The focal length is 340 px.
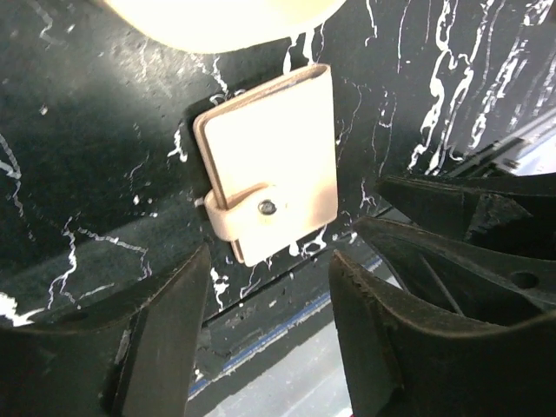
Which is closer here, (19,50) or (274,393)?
(19,50)

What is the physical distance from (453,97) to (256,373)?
0.31 m

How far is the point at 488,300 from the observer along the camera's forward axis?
160mm

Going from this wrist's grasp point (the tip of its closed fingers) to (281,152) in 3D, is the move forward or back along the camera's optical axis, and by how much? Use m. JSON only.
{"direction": "forward", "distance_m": 0.026}

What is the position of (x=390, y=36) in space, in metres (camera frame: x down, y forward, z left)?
(-0.106, 0.206, -0.073)

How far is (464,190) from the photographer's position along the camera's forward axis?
174 millimetres

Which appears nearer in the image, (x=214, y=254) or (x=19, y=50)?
(x=19, y=50)

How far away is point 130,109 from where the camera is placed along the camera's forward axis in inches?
5.37

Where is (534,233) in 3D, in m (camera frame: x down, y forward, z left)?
(0.012, 0.174, -0.136)

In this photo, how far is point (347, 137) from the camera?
0.757ft

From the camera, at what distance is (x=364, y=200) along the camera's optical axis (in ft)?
0.94

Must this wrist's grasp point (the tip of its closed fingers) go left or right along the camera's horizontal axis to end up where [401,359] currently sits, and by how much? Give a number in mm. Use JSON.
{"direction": "right", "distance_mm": 28}

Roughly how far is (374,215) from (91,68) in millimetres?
255

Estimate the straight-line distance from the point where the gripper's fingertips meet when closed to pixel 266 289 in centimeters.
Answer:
12.7

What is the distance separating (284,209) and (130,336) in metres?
0.13

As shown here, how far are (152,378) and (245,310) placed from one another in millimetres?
188

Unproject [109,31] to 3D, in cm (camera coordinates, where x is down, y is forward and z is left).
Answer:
(-6.3, 11.8, 5.7)

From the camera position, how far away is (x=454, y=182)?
0.601 feet

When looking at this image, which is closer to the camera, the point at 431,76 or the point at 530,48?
the point at 431,76

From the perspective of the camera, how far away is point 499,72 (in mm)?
322

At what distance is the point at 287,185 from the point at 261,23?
92mm

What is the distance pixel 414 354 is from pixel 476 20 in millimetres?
287

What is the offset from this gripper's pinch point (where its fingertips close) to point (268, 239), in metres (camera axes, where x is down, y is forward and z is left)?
(-0.002, 0.059, 0.000)

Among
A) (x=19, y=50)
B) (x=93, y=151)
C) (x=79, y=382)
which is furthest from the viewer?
(x=93, y=151)

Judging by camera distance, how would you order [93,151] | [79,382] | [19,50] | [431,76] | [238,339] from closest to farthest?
1. [79,382]
2. [19,50]
3. [93,151]
4. [431,76]
5. [238,339]

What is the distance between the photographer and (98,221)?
0.15 meters

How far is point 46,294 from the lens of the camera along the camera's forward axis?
154 millimetres
